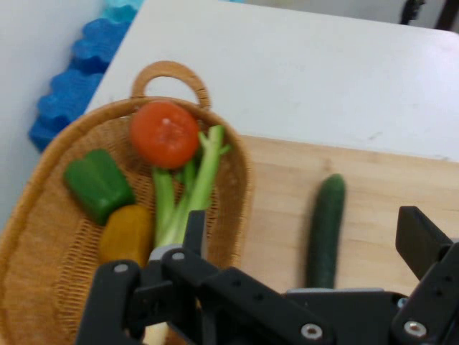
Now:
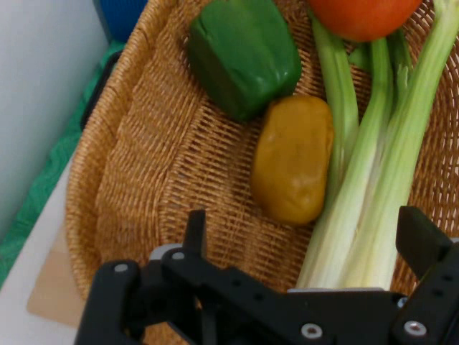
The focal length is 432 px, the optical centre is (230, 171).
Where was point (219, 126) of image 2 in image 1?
[93, 229]
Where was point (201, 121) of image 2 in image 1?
[81, 228]
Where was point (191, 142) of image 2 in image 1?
[74, 242]
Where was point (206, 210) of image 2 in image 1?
[82, 282]
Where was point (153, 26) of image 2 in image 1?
[38, 178]
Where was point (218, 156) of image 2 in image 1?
[91, 248]
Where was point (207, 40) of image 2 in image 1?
[71, 182]
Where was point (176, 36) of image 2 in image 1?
[62, 180]
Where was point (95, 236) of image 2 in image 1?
[2, 302]
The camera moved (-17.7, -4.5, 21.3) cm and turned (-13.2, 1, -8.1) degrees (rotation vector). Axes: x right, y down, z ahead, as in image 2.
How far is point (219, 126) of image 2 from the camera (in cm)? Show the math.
In image 1: (93, 229)
Lens distortion: small
With the camera's turn undone = (93, 229) rotated by (13.2, -1, 8.1) degrees = (85, 109)
Parallax in x = 85 - 219 = -134 px
Pixels from centre = 85 - 230 = -145 px
Depth = (focal length · move right - pixels from centre · move ahead) / parallax = (432 · (-17.7) - (-145) · 21.3) / (-134) = (-7646.4 - (-3088.5)) / (-134) = -4557.9 / (-134) = 34.0 cm
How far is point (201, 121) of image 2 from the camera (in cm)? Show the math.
In image 1: (81, 228)
Lens distortion: small
With the camera's turn undone = (81, 228) rotated by (13.2, -1, 8.1) degrees = (73, 106)
Parallax in x = 73 - 201 = -128 px
Pixels from centre = 73 - 230 = -157 px
Depth = (focal length · move right - pixels from centre · move ahead) / parallax = (432 · (-17.7) - (-157) · 21.3) / (-128) = (-7646.4 - (-3344.1)) / (-128) = -4302.3 / (-128) = 33.6 cm
